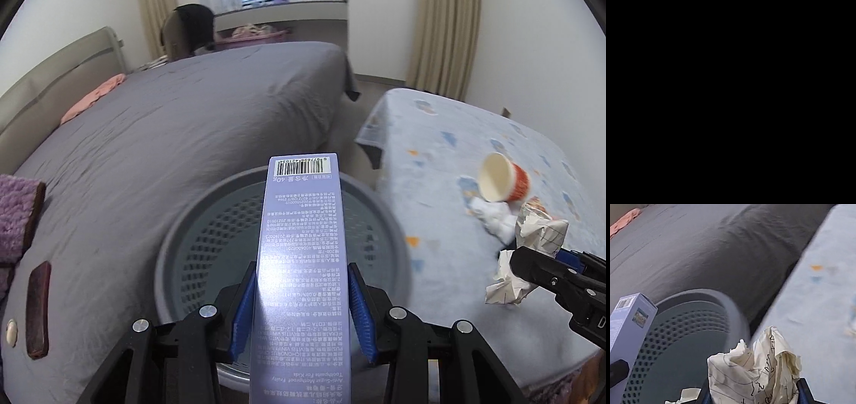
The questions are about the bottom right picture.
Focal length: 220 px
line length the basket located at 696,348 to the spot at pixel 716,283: 17.4 centimetres
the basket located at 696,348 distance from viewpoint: 45.7 centimetres
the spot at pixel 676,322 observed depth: 42.2 centimetres
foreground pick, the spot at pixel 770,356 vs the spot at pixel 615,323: the spot at pixel 770,356
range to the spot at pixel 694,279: 50.5 centimetres
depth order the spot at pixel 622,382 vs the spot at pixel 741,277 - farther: the spot at pixel 741,277
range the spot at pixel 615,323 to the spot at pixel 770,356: 17.7 centimetres
